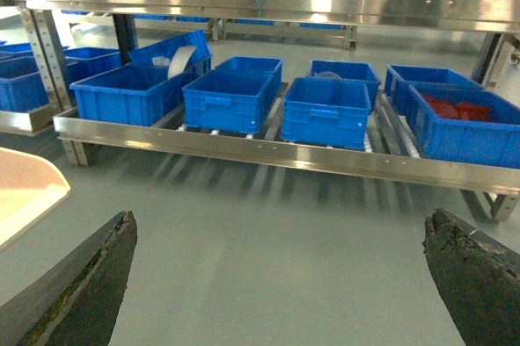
### How far away from the fingertips is the tray @ (10,191) in cm? Leave out the unit.
31.1

